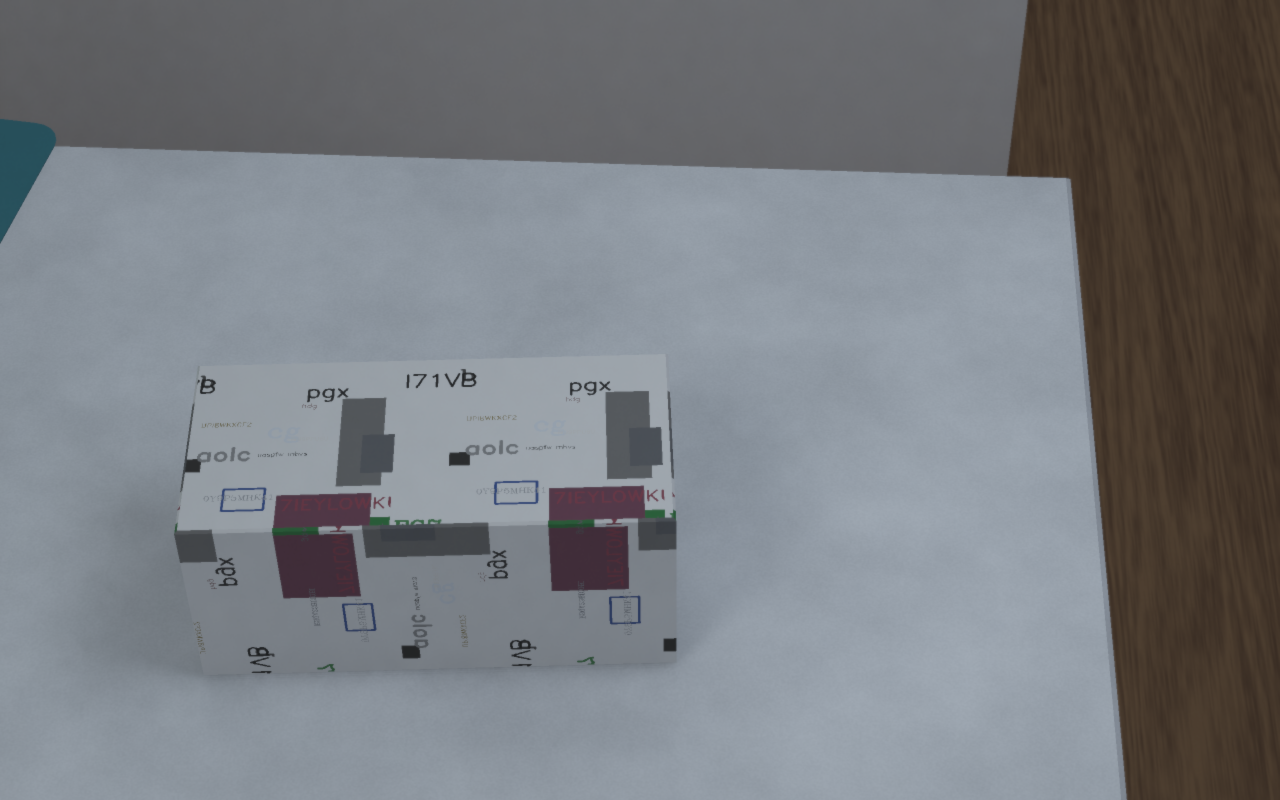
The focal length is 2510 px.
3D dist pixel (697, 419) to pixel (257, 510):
17.5 centimetres
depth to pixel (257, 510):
72.3 centimetres
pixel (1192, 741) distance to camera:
175.7 centimetres
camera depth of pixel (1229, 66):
230.0 centimetres
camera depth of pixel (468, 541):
72.3 centimetres
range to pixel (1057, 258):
89.4 centimetres
